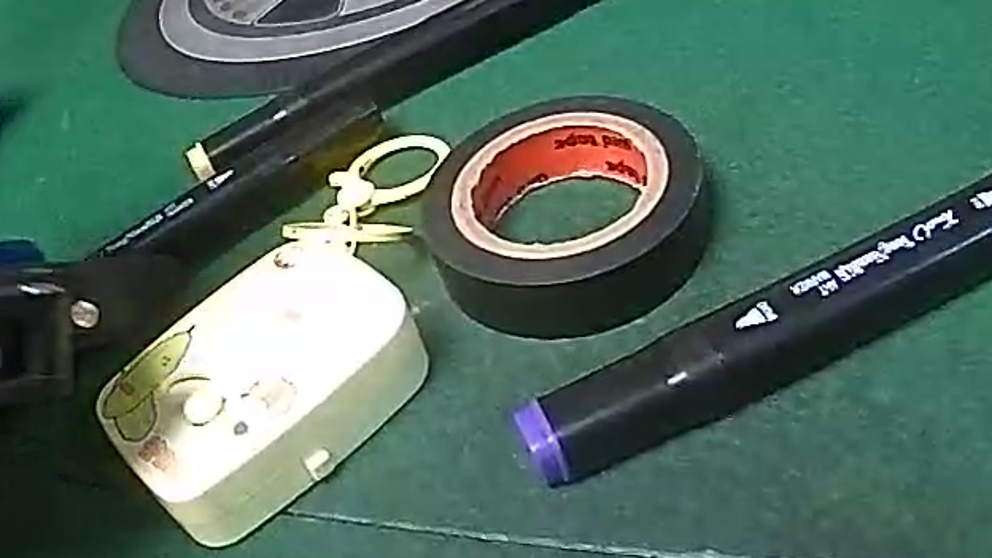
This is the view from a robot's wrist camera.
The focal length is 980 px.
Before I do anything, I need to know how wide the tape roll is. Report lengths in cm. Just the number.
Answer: 5.5
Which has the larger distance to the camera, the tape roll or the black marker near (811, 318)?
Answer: tape roll
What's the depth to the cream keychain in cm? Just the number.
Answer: 17.3
